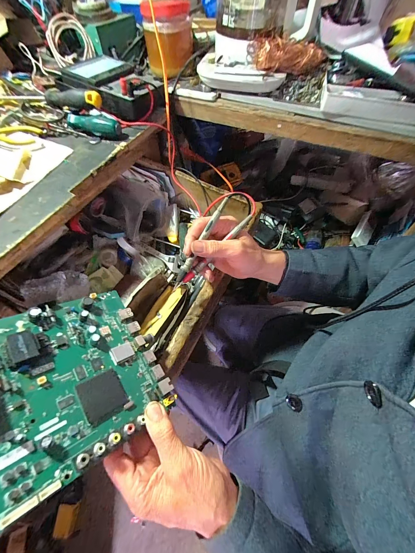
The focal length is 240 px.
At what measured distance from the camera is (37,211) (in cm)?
33.2

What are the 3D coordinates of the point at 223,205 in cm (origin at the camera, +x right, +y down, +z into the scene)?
(2.1, -9.4, 31.8)

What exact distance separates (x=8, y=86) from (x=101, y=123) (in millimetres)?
224

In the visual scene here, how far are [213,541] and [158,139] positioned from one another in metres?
0.606

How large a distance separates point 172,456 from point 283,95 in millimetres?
576

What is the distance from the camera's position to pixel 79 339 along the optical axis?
0.274 m

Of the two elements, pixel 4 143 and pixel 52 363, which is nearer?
pixel 52 363

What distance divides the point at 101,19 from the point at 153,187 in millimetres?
339

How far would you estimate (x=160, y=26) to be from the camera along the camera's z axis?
449mm

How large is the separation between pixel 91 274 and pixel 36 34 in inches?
20.15

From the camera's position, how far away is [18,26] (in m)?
0.493

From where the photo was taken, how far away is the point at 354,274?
0.387 metres

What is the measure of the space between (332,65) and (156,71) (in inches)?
13.63

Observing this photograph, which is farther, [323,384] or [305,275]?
[305,275]

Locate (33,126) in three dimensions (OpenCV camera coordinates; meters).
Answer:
(-0.306, -0.266, 0.425)

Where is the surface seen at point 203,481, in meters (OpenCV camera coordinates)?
(-0.004, 0.186, 0.219)

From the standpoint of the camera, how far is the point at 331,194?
74.3cm

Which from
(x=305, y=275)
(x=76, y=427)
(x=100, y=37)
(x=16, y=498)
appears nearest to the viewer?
(x=16, y=498)

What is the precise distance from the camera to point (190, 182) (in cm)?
50.1

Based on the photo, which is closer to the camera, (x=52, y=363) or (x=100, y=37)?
(x=52, y=363)

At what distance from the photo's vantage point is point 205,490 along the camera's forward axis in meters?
0.216

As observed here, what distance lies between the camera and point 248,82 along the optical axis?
17.24 inches

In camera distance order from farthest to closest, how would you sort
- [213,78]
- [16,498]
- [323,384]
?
[213,78] → [323,384] → [16,498]
